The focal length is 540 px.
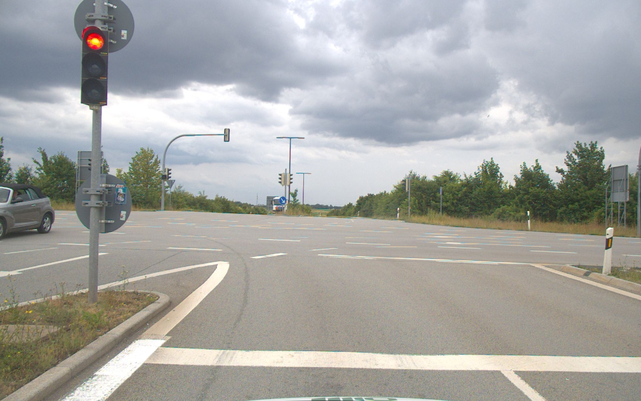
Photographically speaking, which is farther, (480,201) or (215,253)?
(480,201)

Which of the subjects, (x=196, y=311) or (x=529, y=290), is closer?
(x=196, y=311)

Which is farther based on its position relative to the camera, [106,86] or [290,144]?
[290,144]

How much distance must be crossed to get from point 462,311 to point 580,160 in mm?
40705

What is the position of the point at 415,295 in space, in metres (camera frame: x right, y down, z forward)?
(1.45, 1.51, 8.75)

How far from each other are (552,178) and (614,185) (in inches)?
458

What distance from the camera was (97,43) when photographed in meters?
6.57

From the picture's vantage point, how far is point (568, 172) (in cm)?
4357

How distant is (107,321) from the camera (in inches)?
221

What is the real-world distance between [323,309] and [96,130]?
146 inches

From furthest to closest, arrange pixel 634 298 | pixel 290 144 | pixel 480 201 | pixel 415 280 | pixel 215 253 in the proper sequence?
pixel 290 144, pixel 480 201, pixel 215 253, pixel 415 280, pixel 634 298

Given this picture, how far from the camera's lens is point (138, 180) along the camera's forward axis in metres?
48.6

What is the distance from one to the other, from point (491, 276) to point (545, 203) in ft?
117

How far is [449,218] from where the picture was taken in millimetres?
39318

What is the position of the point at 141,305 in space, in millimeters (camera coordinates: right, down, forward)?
(-2377, 1333, 6951)

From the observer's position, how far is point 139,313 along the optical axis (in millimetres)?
6487

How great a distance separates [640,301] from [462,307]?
3116 millimetres

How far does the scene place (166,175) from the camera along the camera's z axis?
43578mm

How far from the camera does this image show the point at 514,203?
4366cm

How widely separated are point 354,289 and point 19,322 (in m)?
4.97

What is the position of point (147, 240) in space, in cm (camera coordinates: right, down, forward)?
(-536, 123, 1621)

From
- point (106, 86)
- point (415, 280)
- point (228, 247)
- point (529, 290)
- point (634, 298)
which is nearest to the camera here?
point (106, 86)

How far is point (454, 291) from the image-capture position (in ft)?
30.0
